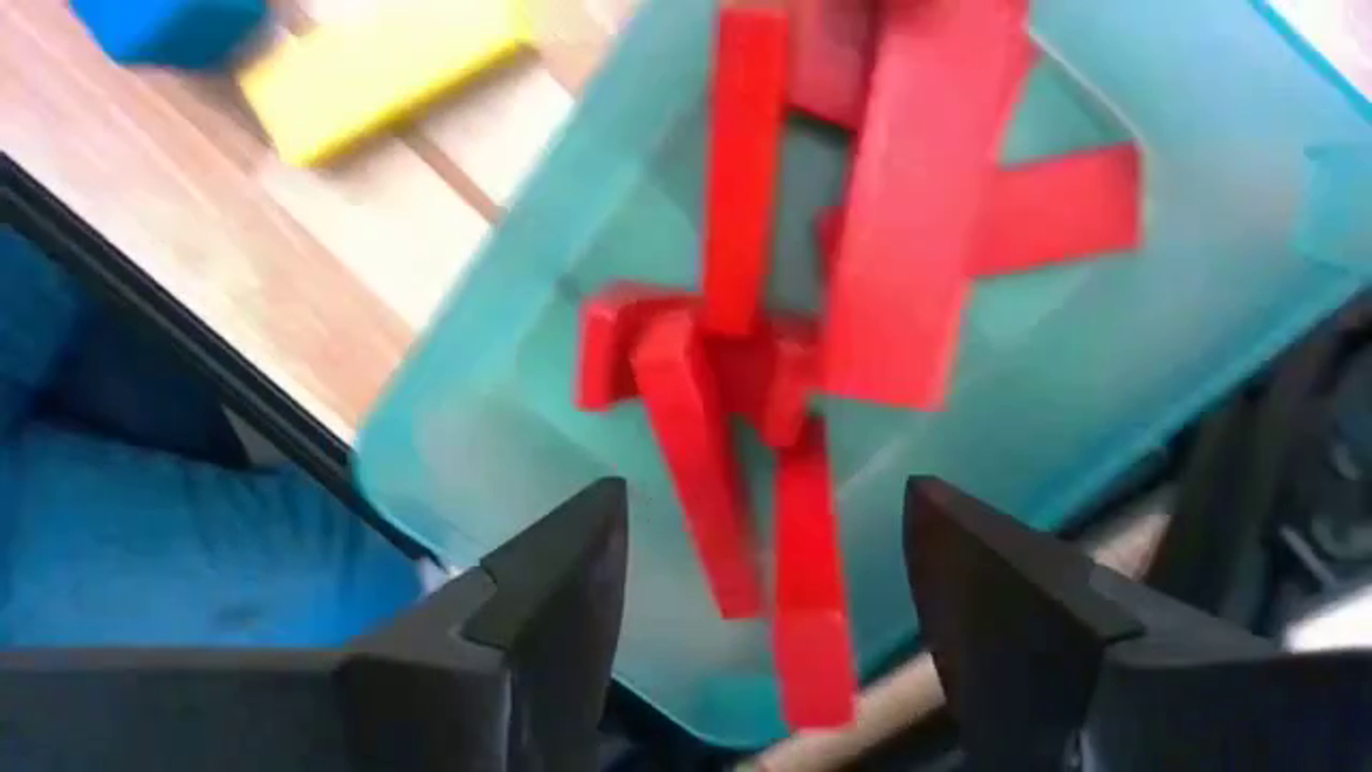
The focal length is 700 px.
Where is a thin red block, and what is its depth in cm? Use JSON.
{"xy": [751, 43], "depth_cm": 12.6}
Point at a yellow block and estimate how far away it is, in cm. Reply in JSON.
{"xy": [346, 78], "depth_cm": 18.0}
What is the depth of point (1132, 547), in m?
0.21
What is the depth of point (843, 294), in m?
0.13
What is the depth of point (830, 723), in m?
0.14
